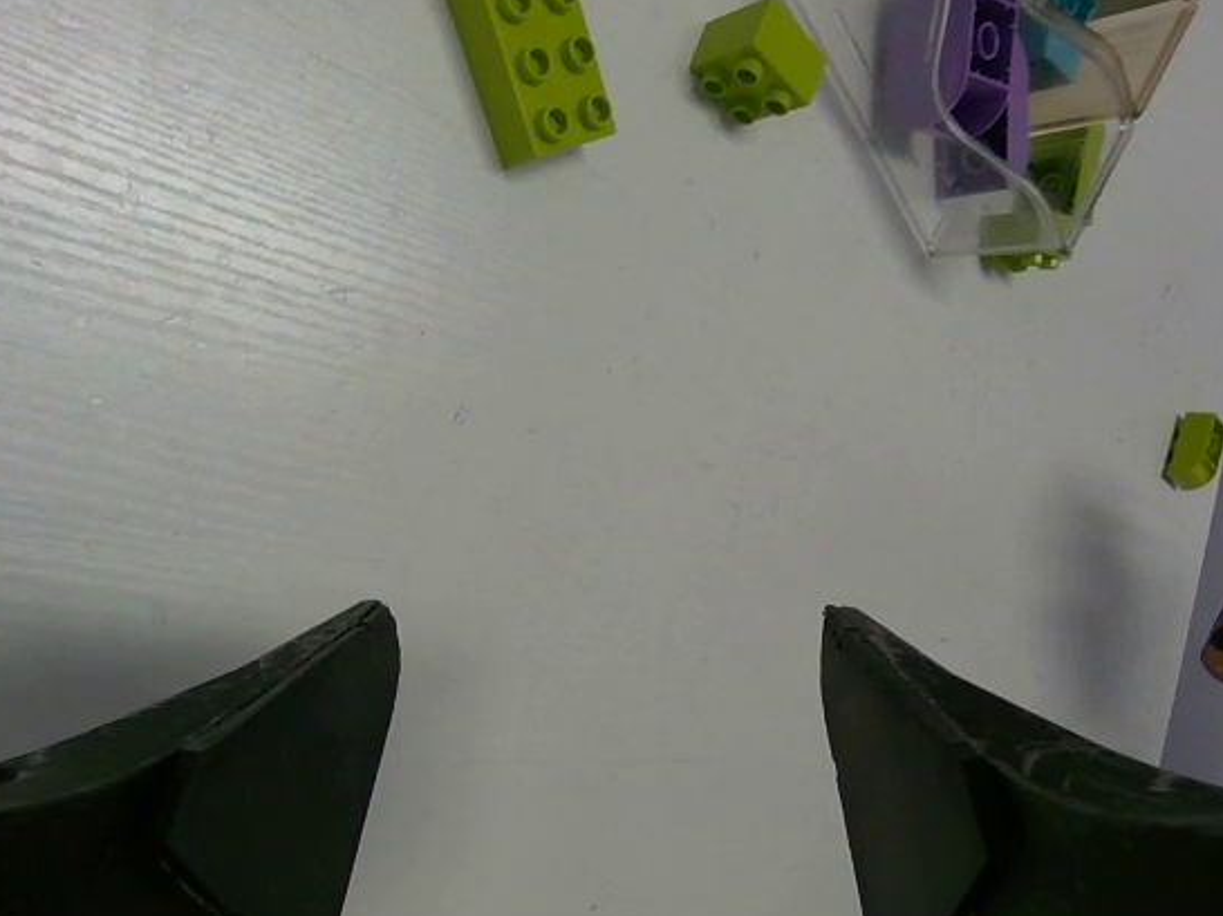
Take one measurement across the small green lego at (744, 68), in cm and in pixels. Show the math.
Real size ≈ 4.0 cm
Edges: (698, 88), (812, 40)
Size in the image = √((812 - 698)² + (88 - 40)²) = 124 px
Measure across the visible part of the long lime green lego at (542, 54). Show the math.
Real size ≈ 3.5 cm
Edges: (473, 75), (590, 41)
Size in the image = √((590 - 473)² + (75 - 41)²) = 122 px
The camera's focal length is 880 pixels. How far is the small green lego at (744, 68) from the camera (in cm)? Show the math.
Distance = focal length · real size / size in the image = 880 · 4.0 / 124 = 28.4 cm
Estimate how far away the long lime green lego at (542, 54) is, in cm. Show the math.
Distance = focal length · real size / size in the image = 880 · 3.5 / 122 = 25.2 cm
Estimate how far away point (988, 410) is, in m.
0.45
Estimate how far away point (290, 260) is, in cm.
23.1
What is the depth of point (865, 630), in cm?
12.9
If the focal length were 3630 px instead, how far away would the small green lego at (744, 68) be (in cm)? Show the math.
Distance = focal length · real size / size in the image = 3630 · 4.0 / 124 = 117.1 cm
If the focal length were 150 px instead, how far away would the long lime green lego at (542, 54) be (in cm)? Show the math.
Distance = focal length · real size / size in the image = 150 · 3.5 / 122 = 4.3 cm
